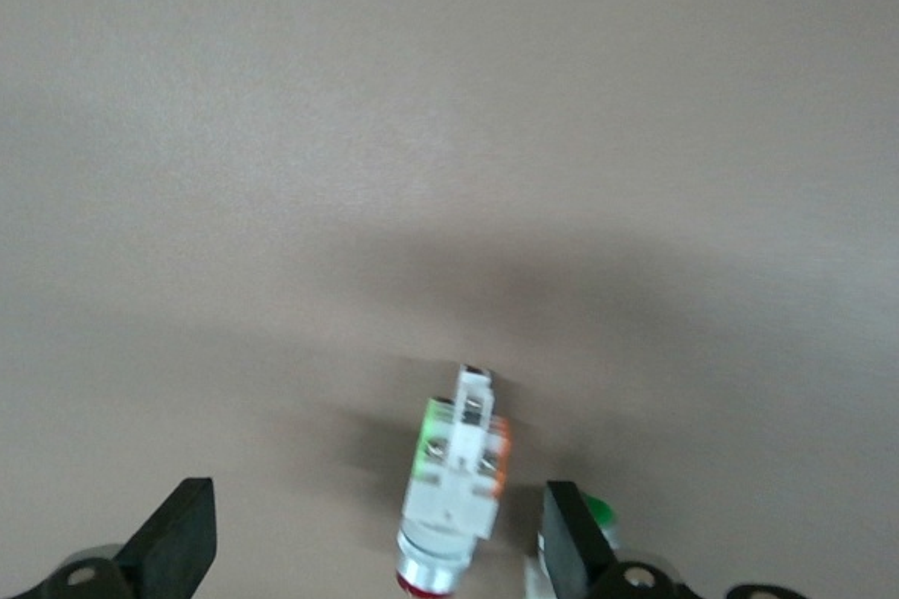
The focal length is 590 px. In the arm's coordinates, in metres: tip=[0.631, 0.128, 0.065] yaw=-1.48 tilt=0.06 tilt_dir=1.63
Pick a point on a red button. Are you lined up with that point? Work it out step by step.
Red button: at (454, 494)
Going straight down, the gripper lands at: (402, 433)
Error right in the image ≈ 0.021 m
Error up in the image ≈ -0.011 m
Image right, in the arm's axes = (cos(yaw), sin(yaw)) = (cos(-1.48), sin(-1.48)) = (0.091, -0.996)
Image up, in the arm's axes = (-sin(yaw), cos(yaw)) = (0.996, 0.091)
Move = error right × image right + error up × image up = 0.021 × (0.091, -0.996) + (-0.011) × (0.996, 0.091) = (-0.009, -0.022) m
Goal = tip + move = (0.631, 0.128) + (-0.009, -0.022) = (0.622, 0.106) m
Length of the move = √((-0.009)² + (-0.022)²) = 0.024 m
Lined up (within 0.02 m)? 0.024 ≥ 0.02, so no
